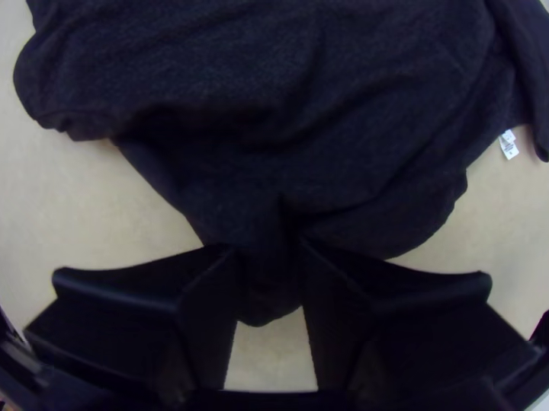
How far is the point at (431,58) from me, looking through this camera? A rough figure will do. -> 11 centimeters.
distance from camera to the point at (152,146)? A rough figure will do. -> 10 centimeters.
Taking 7 centimeters as the threshold, is the point at (210,189) beyond it from the camera? Yes or no? -> Yes.
